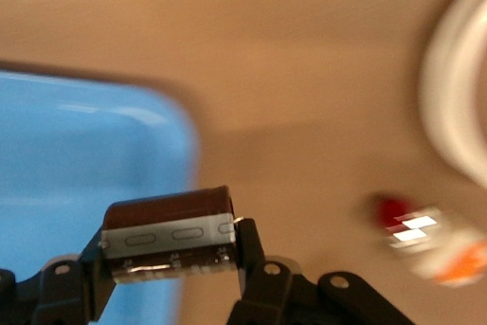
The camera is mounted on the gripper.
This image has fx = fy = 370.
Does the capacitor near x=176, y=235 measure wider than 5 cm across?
No.
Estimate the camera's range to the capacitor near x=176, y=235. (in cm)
12.5 cm.
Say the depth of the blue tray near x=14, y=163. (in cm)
23.5 cm.
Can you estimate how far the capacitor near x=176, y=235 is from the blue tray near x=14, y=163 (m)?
0.158 m.
